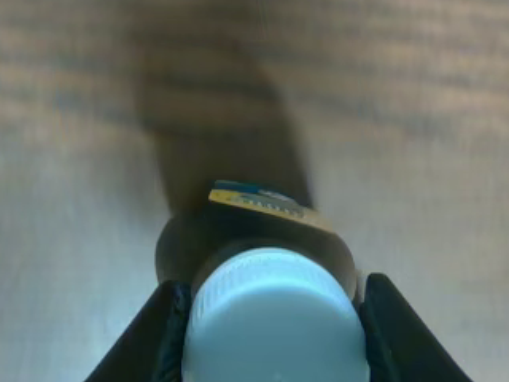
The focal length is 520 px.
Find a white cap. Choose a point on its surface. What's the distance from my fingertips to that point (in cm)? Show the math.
Where the fingertips would meet: at (254, 306), depth ~ 9.5 cm
White cap: at (275, 336), depth ~ 7.4 cm
Forward = object depth - fingertip depth = 7.4 - 9.5 = -2.1 cm
Right of the fingertips ~ 0.3 cm
Down from the fingertips ~ -0.3 cm
Straight-line distance = sqrt(forward**2 + right**2 + down**2) = sqrt((-2.1)**2 + 0.3**2 + (-0.3)**2) = 2.1 cm
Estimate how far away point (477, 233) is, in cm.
20.0
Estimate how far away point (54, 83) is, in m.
0.185
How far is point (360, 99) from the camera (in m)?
0.198
